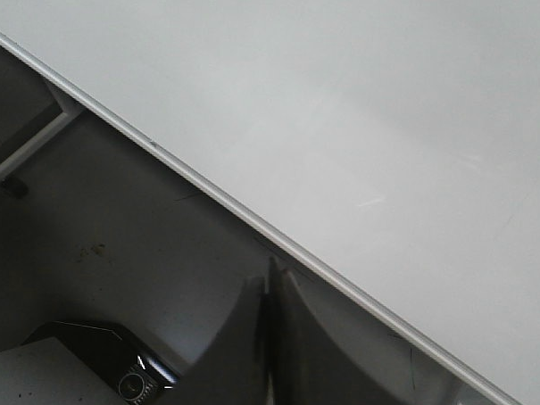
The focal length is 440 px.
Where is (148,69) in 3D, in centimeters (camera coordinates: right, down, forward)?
(-13.2, -14.5, 47.5)

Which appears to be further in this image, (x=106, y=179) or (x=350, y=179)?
(x=106, y=179)

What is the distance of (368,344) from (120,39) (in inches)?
34.96

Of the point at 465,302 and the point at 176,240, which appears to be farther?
the point at 176,240

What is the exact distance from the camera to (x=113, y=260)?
1142mm

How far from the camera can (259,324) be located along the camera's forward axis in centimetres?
8.7

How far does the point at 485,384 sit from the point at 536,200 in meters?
0.198

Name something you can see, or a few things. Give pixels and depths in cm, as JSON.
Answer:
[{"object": "table leg", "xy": [29, 145], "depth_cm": 122.5}]

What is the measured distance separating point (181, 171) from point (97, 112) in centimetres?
13.6

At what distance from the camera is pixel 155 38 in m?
0.451

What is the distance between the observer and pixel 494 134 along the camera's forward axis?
1.089 ft

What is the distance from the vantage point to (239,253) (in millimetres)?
1163

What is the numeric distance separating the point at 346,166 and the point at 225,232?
0.813m

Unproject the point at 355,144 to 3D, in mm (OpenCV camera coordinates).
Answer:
(76, -52, 390)

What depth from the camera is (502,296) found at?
383mm

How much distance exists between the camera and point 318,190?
0.431m

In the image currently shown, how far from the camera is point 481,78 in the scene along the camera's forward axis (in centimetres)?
32.0

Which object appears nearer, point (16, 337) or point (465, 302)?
point (465, 302)
